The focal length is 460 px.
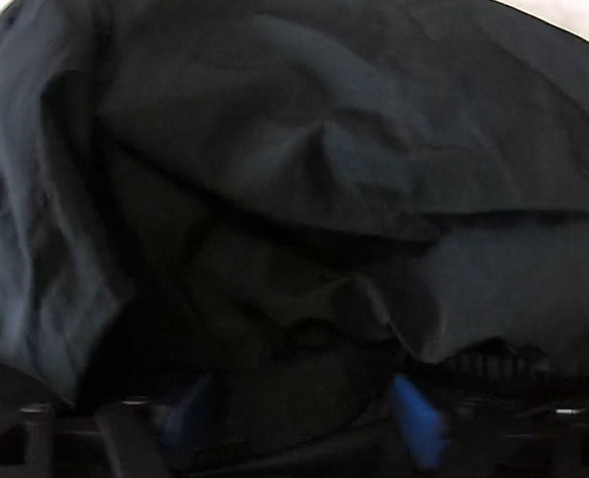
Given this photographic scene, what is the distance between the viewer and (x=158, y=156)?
0.131 meters

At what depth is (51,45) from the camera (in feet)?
0.455

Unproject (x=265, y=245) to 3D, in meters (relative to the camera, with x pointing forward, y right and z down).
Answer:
(0.135, -0.008, 0.002)

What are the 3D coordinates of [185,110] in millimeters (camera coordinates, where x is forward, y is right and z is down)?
(134, -33, -39)

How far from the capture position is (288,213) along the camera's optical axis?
5.08 inches

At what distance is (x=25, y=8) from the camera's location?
16.4 cm

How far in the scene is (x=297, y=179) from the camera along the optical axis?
129mm

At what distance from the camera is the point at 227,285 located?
13.4 centimetres

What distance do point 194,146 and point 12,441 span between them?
9.3 cm

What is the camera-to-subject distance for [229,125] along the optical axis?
0.134 metres

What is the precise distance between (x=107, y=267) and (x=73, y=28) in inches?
3.74

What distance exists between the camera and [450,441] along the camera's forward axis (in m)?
0.074

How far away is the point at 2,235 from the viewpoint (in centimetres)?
12.4

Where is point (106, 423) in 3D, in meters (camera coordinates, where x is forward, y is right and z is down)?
(0.078, -0.036, 0.034)

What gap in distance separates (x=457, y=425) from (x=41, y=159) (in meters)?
0.125
